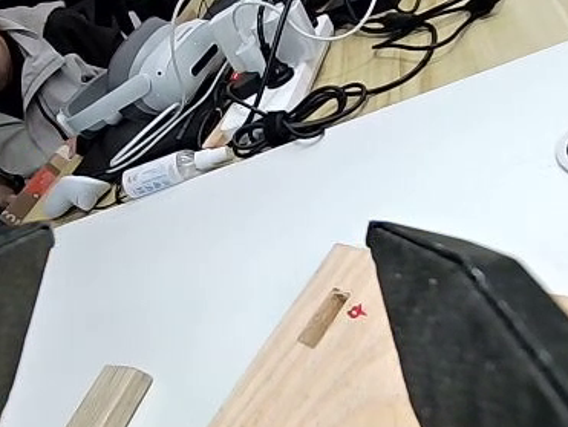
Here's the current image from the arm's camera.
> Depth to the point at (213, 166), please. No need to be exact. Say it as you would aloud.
Twenty inches.
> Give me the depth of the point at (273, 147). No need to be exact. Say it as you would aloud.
Nineteen inches.
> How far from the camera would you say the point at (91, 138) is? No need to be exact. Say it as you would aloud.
Thirty-one inches.
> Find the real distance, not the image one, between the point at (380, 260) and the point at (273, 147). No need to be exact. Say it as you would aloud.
Fifteen inches.
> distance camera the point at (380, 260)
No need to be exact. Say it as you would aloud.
Four inches.
